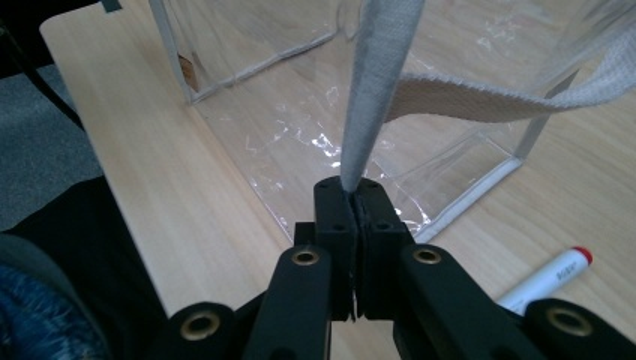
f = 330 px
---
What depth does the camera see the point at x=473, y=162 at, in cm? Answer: Approx. 27.9 centimetres
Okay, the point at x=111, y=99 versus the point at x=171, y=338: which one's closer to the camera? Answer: The point at x=171, y=338
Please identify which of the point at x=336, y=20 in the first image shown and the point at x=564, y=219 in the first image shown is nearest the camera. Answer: The point at x=564, y=219 in the first image shown
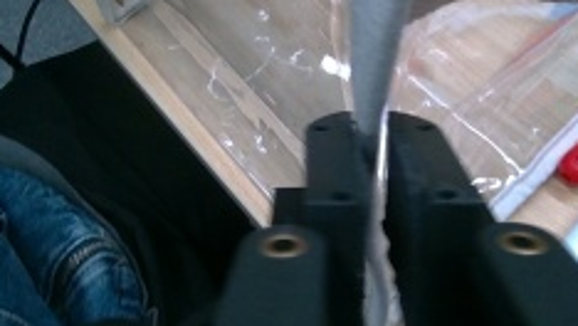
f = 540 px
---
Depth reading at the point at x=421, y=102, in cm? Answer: Approx. 26.8 centimetres
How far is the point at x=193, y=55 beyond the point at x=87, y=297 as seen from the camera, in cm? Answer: Approx. 4.5 centimetres
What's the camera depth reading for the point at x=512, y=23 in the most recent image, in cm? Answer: Approx. 28.5 centimetres
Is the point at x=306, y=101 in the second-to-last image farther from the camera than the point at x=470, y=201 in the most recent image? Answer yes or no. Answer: Yes
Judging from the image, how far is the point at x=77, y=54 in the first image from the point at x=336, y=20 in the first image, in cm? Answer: Approx. 30.6 centimetres
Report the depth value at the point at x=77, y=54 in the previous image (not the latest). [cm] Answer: Approx. 37.0 centimetres
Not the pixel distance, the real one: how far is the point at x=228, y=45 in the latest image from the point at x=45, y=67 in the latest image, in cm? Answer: Approx. 18.9 centimetres
